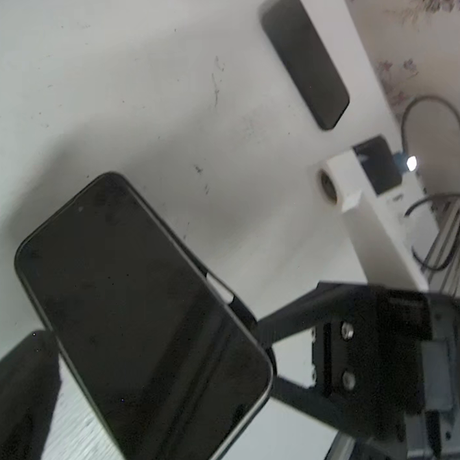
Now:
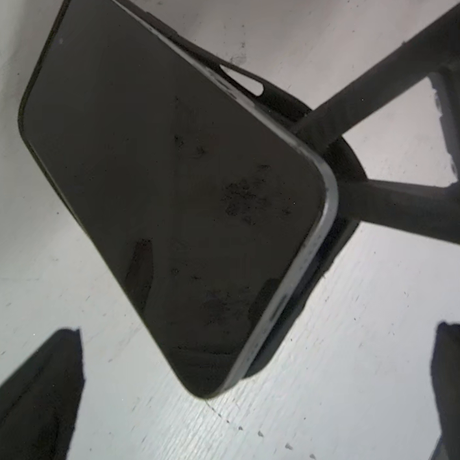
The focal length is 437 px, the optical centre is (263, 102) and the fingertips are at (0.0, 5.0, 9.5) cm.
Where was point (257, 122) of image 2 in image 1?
[234, 324]
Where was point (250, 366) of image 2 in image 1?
out of view
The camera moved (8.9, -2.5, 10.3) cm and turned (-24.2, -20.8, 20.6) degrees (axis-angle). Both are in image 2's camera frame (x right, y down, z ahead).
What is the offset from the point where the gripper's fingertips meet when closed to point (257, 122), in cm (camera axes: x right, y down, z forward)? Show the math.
Match in image 1: (234, 324)
Lens distortion: small
Without the rotation = (234, 324) rotated by (24.2, 20.8, -20.6) degrees = (436, 100)
Disparity in x = 436 - 257 = 179 px
Pixels from centre = 436 - 263 = 173 px
Depth = (focal length * move right - pixels from centre * move ahead) / disparity = (437 * 8.9 - 173 * 10.3) / 179 = (3889.3 - 1781.9) / 179 = 2107.4 / 179 = 11.8 cm
Right of the camera = (x - centre x) * depth / focal length = (257 - 263) * 11.8 / 437 = -0.2 cm
Down from the camera = (y - centre y) * depth / focal length = (122 - 102) * 11.8 / 437 = 0.5 cm
Offset = (right, down, depth) - fingertips = (-0.2, 0.5, 11.8) - (0.0, 5.0, 9.5) = (-0.2, -4.5, 2.3) cm
Between the fingers? no
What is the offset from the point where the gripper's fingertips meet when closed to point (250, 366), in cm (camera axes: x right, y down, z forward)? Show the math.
Match in image 1: out of view, so can't triangulate
Depth ~ 12.2 cm
Right of the camera ~ -0.4 cm
Down from the camera ~ 6.9 cm
Offset = (right, down, depth) - fingertips = (-0.4, 6.9, 12.2) - (0.0, 5.0, 9.5) = (-0.4, 1.9, 2.7) cm
Between the fingers? no
